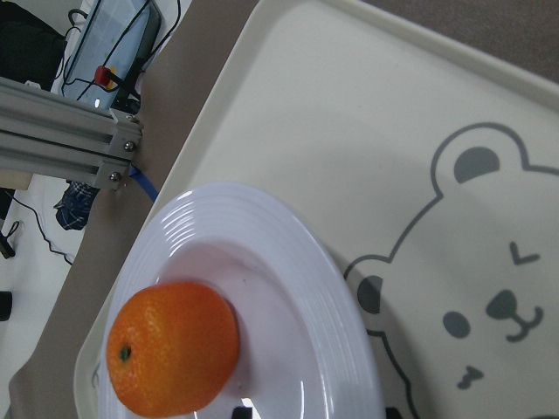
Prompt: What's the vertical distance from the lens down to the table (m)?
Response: It's 0.166m up.

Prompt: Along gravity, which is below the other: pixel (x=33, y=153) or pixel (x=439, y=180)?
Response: Pixel (x=439, y=180) is lower.

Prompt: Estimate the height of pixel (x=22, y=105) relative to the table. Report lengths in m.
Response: It's 0.094m up.

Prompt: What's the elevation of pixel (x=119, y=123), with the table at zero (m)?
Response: Its height is 0.023m.

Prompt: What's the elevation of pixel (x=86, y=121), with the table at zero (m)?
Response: Its height is 0.048m.

